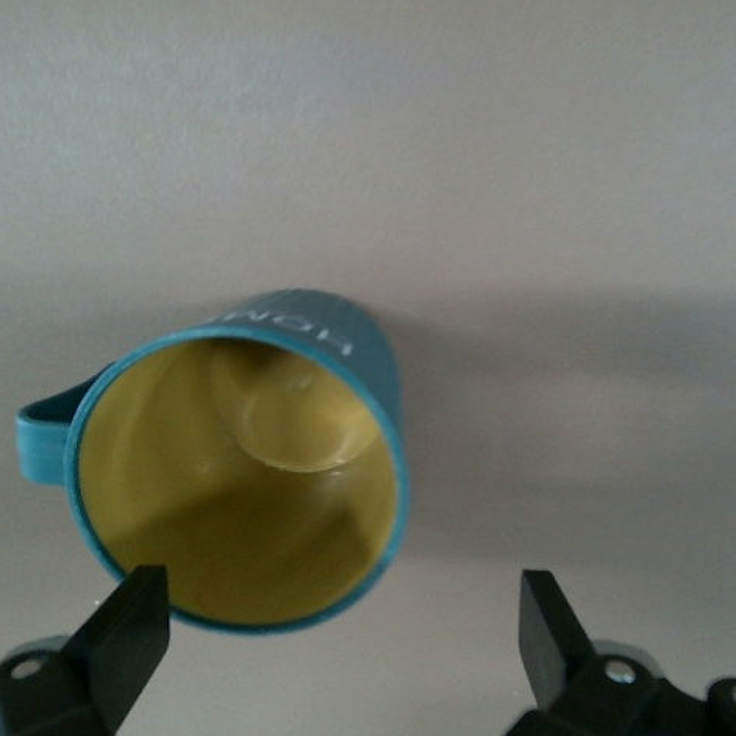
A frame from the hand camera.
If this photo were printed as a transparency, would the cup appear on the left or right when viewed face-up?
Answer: left
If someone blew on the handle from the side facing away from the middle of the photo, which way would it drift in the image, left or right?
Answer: right
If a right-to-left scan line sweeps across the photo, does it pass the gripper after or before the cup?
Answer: before
